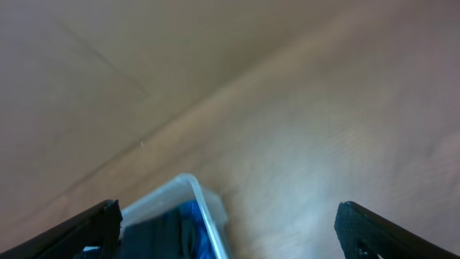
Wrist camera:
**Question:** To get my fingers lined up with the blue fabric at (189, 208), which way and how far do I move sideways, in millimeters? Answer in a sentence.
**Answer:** Lining my fingers up with the blue fabric at (189, 208) takes a sideways move of 72mm to the left.

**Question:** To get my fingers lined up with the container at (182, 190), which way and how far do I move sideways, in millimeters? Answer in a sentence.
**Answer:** Lining my fingers up with the container at (182, 190) takes a sideways move of 87mm to the left.

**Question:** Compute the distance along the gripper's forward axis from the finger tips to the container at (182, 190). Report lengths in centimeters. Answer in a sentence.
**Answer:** Along where the gripper points, the separation between its tips and the container at (182, 190) is 28.1cm.

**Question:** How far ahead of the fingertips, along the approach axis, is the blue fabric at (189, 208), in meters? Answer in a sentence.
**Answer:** Along where the gripper points, the separation between its tips and the blue fabric at (189, 208) is 0.255m.

